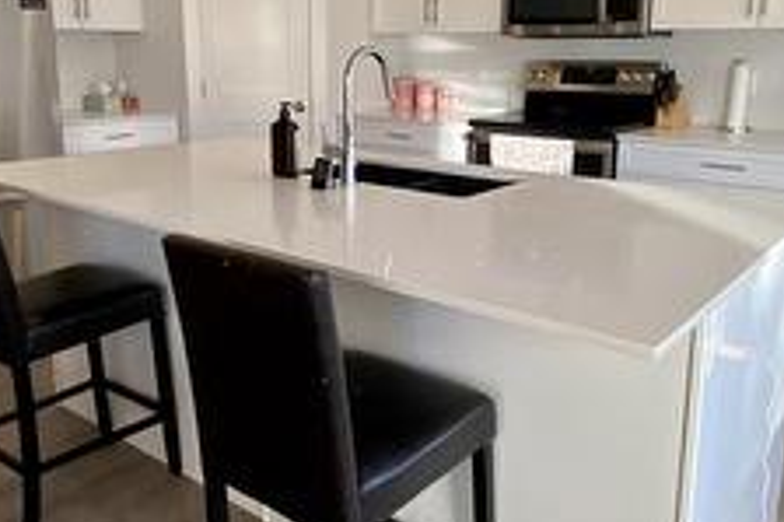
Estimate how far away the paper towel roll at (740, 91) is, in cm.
361.1
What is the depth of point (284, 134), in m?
2.332
